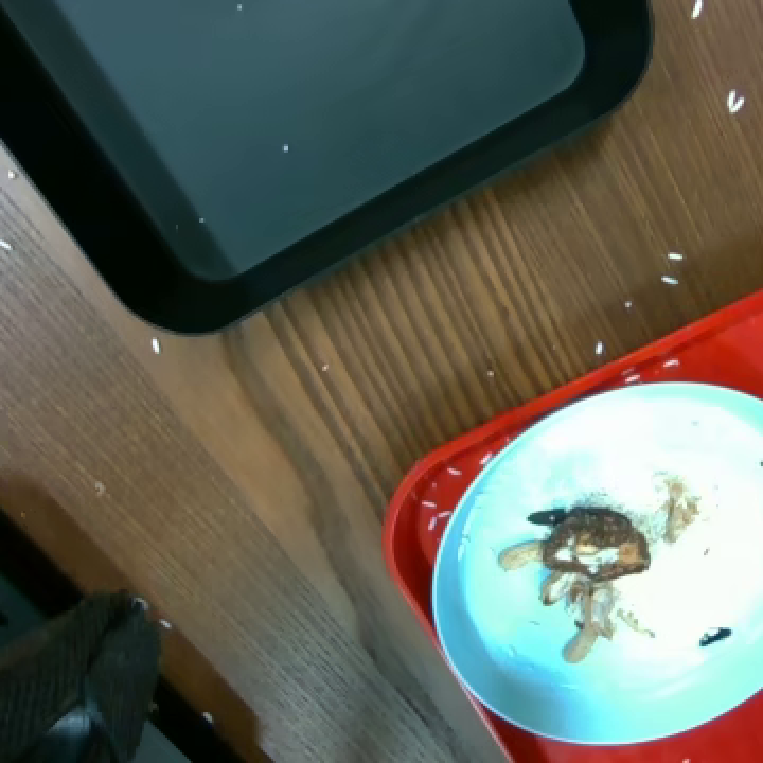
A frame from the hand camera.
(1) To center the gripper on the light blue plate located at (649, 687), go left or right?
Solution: Right, no doubt.
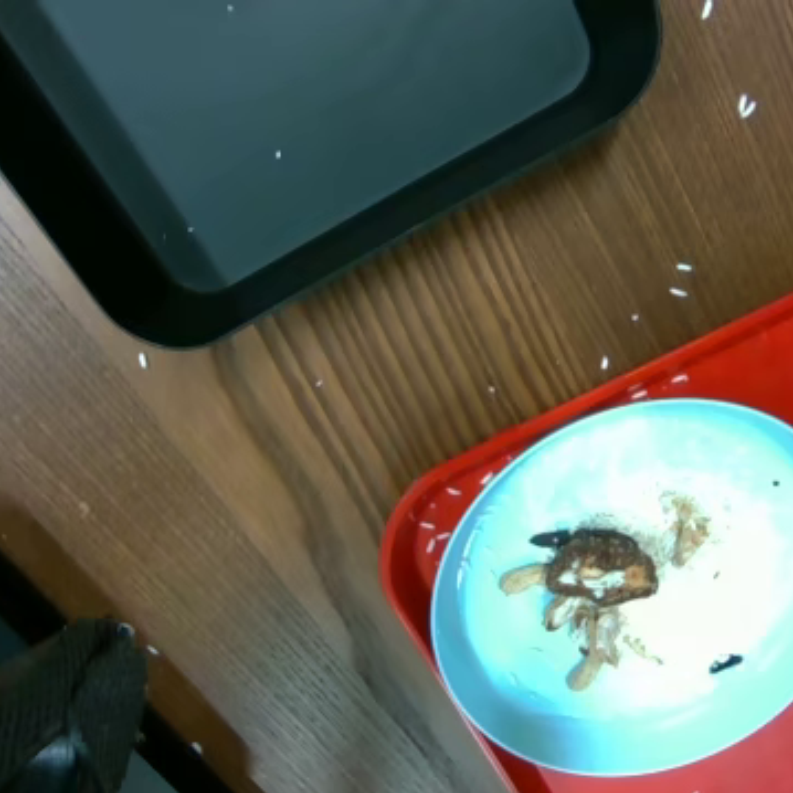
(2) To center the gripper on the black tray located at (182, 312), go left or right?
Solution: Left, no doubt.
